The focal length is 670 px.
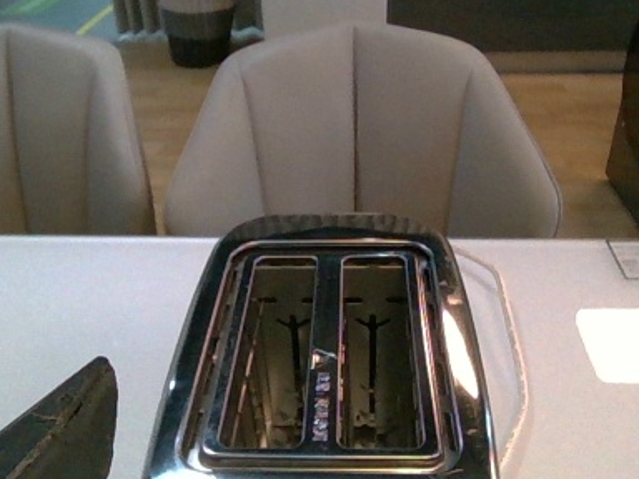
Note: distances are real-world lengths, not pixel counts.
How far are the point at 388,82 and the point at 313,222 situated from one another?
0.502 meters

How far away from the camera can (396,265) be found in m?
0.405

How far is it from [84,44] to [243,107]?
25.8 centimetres

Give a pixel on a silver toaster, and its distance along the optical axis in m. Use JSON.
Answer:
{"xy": [325, 398], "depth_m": 0.309}

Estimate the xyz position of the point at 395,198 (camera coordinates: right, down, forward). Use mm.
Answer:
(106, -57, 928)

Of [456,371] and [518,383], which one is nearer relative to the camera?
[456,371]

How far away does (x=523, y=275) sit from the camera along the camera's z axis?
713 millimetres

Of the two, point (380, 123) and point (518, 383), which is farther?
point (380, 123)

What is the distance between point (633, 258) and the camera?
0.725 m

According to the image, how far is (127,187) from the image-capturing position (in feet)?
2.937

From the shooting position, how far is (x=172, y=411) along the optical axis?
310 mm

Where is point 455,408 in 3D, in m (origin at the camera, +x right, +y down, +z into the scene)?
(0.062, 0.077, 0.302)

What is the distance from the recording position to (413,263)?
40.0 centimetres

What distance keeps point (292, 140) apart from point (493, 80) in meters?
0.281

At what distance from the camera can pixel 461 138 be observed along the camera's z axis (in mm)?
887

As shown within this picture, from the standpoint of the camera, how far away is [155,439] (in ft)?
0.976

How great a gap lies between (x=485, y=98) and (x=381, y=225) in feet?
1.661

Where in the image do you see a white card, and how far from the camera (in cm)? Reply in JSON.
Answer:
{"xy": [633, 345], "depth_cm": 61.6}

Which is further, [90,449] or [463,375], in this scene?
[463,375]
